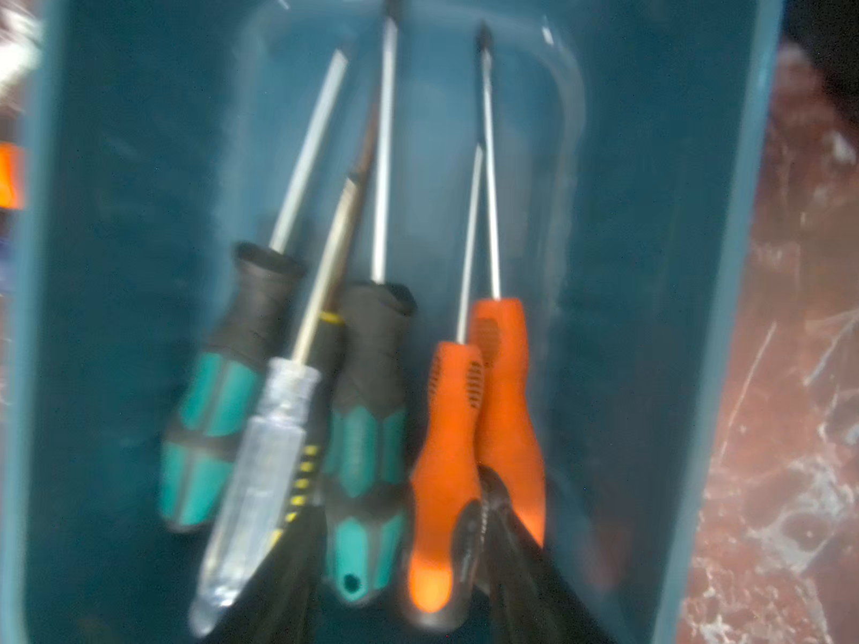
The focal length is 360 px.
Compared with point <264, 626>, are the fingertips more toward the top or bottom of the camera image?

Top

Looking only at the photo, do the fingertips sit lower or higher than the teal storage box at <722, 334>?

Lower

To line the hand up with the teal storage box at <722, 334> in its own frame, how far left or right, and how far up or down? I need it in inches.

Right by 2.9 inches / up by 1.8 inches

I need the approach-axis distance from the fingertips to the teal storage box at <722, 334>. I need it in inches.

Approximately 0.5 inches

